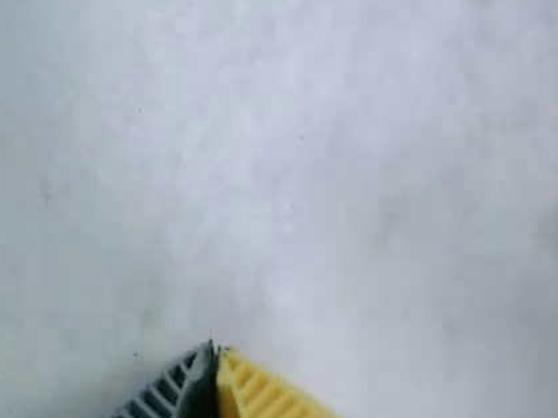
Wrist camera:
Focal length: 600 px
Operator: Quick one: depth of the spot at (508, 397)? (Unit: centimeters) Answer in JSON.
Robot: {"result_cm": 13.7}
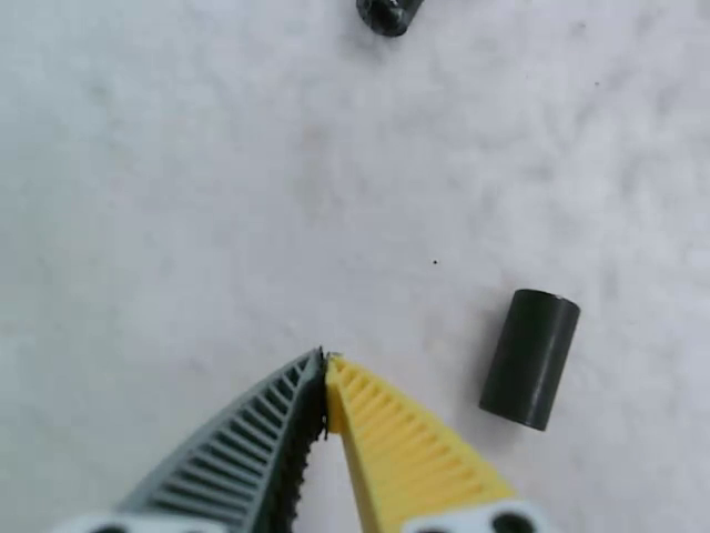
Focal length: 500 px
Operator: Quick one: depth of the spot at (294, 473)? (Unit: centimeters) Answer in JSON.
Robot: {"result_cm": 9.4}
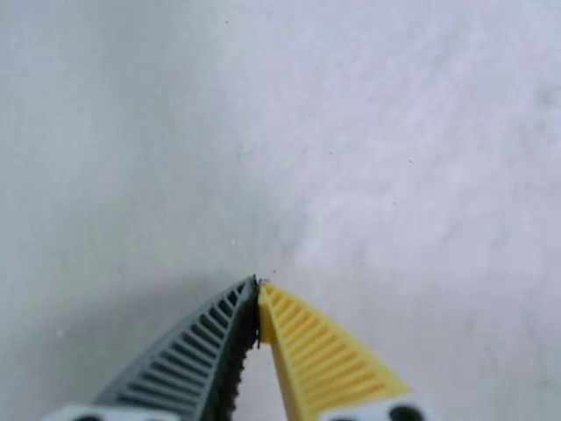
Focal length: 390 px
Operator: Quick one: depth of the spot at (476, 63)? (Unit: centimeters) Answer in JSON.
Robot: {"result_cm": 16.1}
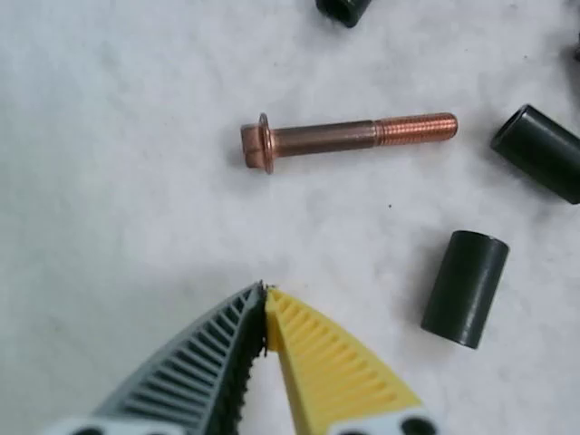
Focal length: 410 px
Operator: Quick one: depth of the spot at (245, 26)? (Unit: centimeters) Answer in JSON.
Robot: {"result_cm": 15.8}
